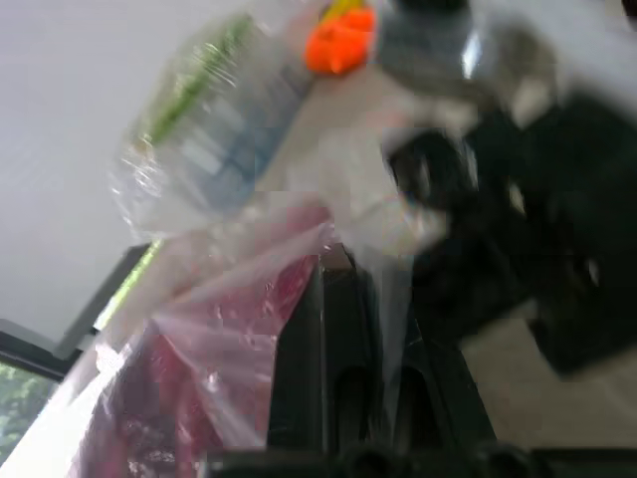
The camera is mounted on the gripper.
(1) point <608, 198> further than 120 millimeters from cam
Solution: no
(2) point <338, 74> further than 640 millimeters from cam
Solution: no
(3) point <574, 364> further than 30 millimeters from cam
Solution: yes
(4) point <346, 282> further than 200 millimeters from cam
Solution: no
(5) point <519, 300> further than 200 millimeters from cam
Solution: no
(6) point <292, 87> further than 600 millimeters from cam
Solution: no
